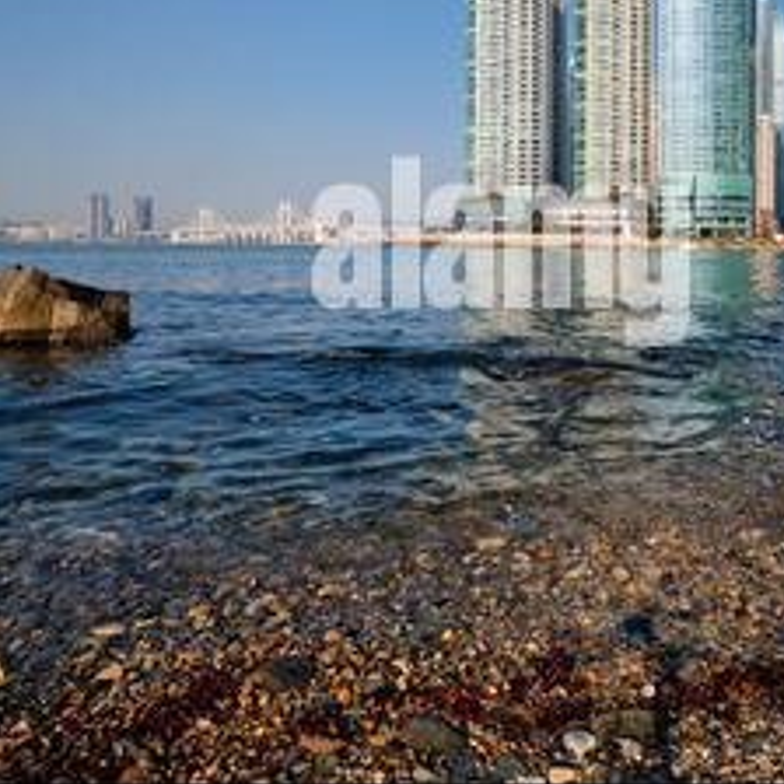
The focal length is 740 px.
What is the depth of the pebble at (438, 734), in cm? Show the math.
Opposite edges: (402, 731), (465, 738)
True size ≈ 28.8 cm
Apparent size = √((465 − 402)² + (738 − 731)²) = 63 px
Distance from the camera = focal length × true size / apparent size = 740 × 28.8 / 63 = 338.3 cm
